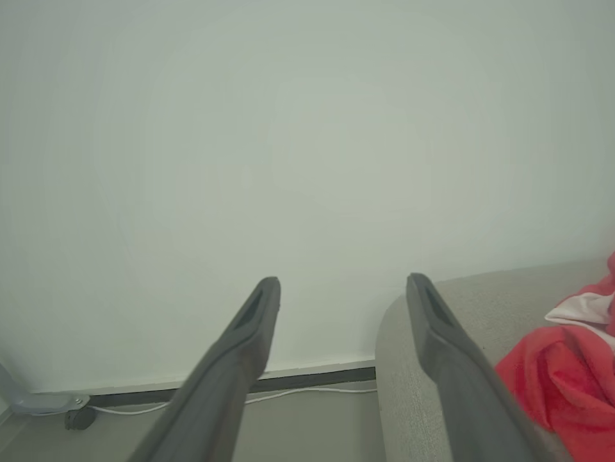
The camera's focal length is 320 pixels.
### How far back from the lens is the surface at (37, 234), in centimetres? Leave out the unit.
68.5

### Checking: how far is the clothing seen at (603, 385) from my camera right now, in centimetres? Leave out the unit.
18.5

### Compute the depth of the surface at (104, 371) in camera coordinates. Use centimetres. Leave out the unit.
83.4

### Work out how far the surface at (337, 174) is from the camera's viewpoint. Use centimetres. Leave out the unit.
59.3

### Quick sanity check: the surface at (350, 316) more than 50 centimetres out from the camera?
yes

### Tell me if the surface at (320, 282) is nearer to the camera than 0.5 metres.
no

